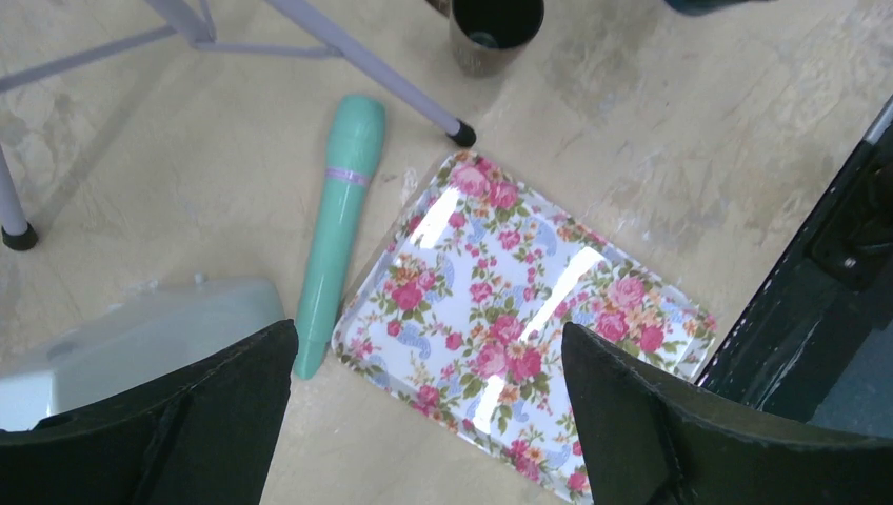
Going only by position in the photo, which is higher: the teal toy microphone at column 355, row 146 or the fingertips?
In the photo, the teal toy microphone at column 355, row 146 appears higher than the fingertips.
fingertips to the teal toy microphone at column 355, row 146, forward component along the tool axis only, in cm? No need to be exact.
22 cm along the approach axis.
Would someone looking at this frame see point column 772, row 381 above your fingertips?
No.
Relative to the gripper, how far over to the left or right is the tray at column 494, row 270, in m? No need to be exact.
0.04 m to the right or so.
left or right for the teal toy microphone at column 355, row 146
Left.
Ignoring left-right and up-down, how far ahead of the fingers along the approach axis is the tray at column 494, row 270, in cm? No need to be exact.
18 cm.
